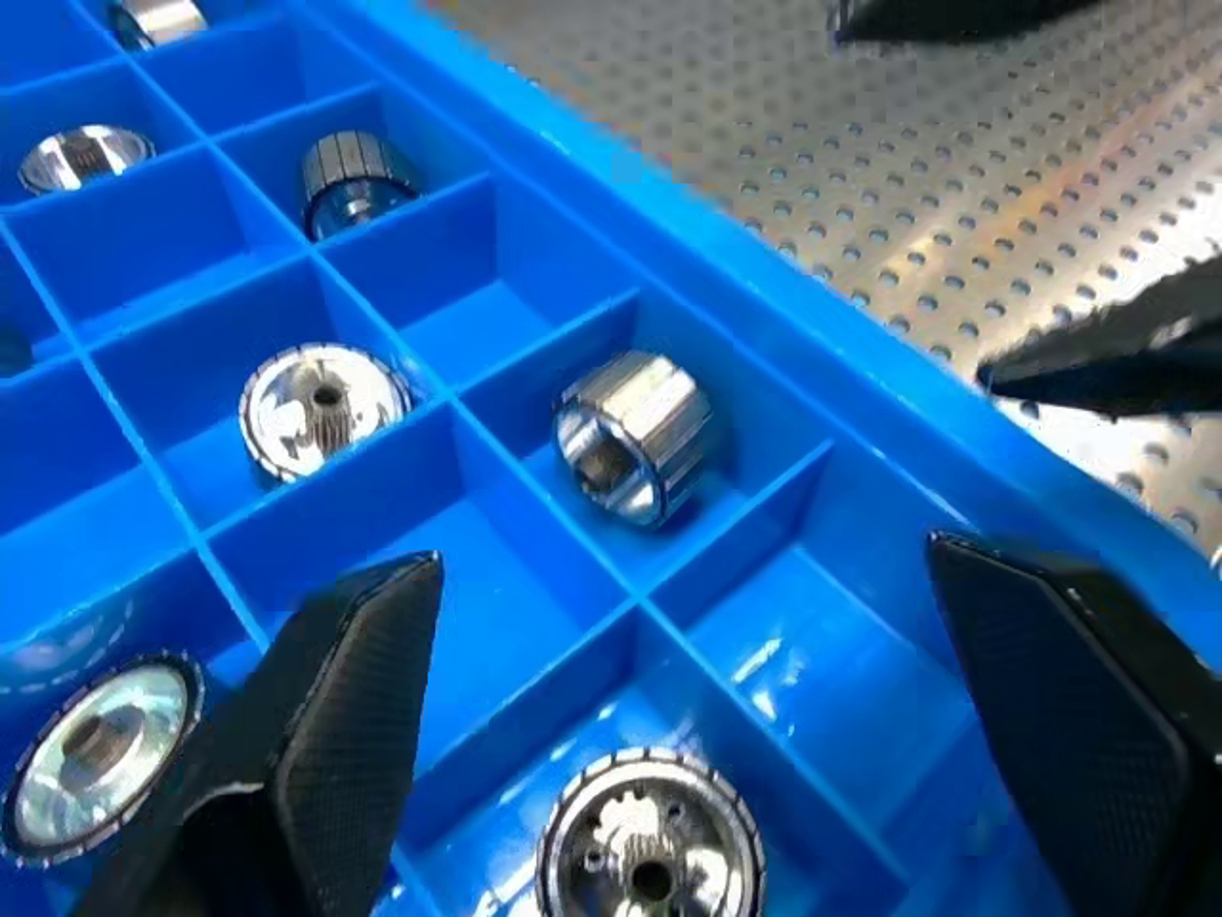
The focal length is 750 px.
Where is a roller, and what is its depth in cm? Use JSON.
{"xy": [642, 853], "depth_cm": 12.8}
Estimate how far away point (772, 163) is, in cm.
28.5
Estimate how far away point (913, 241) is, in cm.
26.6
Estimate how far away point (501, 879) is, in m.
0.136
